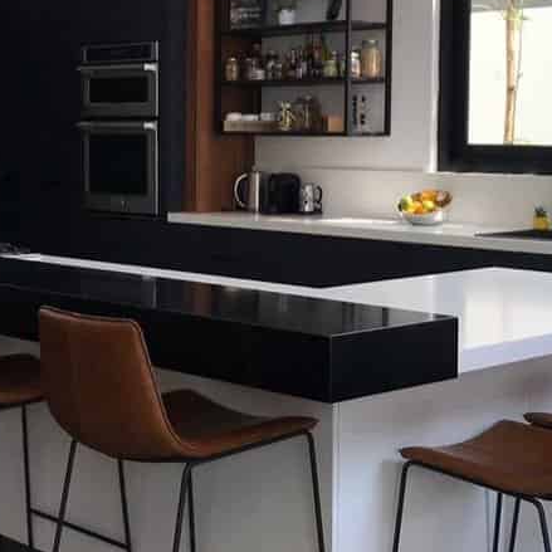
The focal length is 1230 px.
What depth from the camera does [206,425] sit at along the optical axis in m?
2.47

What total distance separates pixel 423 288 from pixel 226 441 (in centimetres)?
97

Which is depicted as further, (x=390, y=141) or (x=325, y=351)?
(x=390, y=141)

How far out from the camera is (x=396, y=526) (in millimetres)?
2512

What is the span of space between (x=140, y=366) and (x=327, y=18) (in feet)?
12.6

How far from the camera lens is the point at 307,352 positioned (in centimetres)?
212

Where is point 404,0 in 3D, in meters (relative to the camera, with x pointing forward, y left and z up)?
(5.61, -0.59, 1.27)

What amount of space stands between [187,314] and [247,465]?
0.41 m

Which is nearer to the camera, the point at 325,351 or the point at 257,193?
the point at 325,351

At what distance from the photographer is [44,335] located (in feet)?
7.85

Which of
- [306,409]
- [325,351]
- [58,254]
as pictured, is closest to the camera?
[325,351]

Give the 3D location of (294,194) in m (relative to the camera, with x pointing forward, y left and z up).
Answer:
(6.03, -0.09, 0.40)

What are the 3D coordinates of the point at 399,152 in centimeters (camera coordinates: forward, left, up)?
(571, -57, 57)

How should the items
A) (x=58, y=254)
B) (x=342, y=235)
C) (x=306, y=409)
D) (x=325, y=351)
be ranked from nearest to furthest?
(x=325, y=351)
(x=306, y=409)
(x=342, y=235)
(x=58, y=254)

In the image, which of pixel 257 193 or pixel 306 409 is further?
pixel 257 193

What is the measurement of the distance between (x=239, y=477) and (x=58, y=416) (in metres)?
0.41

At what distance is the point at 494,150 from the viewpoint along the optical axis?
17.9 ft

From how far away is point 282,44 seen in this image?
6088 millimetres

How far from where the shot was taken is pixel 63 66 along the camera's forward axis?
21.3ft

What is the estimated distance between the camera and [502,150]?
5.44m

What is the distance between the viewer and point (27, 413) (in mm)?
3110

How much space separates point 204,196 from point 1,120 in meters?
1.51

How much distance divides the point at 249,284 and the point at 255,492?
0.56 meters
